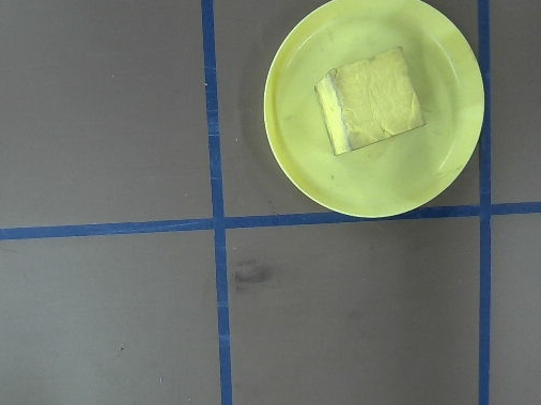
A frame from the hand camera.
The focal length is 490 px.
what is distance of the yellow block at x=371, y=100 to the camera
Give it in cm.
37.1 cm.
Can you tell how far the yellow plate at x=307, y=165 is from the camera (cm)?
43.2 cm.
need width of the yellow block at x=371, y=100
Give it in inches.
3.0 in.
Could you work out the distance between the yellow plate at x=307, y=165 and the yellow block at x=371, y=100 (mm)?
82 mm.
